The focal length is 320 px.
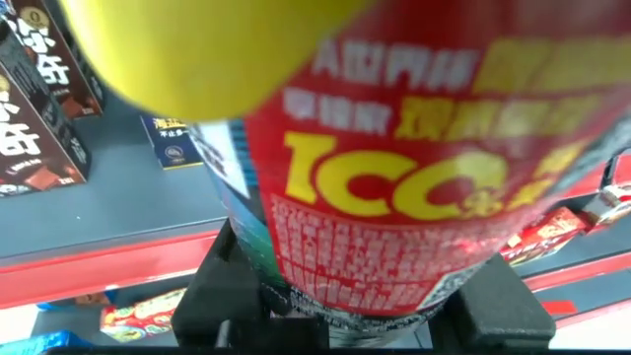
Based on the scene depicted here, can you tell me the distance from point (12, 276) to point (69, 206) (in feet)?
0.221

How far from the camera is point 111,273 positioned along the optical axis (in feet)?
0.887

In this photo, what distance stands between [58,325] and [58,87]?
0.469m

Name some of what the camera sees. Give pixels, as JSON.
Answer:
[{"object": "red can", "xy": [395, 169]}]

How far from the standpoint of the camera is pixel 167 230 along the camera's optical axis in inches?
10.94

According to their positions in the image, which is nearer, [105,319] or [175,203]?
[175,203]

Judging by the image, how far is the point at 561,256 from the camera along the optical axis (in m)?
0.728

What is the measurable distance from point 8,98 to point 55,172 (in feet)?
0.257

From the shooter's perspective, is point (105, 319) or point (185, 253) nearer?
point (185, 253)

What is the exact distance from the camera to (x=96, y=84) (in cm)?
37.5

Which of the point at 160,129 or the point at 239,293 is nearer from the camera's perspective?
the point at 239,293

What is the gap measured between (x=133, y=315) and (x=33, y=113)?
1.320ft

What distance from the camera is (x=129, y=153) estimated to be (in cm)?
33.6

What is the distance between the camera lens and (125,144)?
345mm

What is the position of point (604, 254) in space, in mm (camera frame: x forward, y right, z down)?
(739, 666, 174)

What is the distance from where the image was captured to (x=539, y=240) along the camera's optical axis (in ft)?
2.167

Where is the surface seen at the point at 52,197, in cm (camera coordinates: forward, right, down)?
(29.4, -24.6, 1.6)

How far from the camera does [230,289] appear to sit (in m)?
0.074
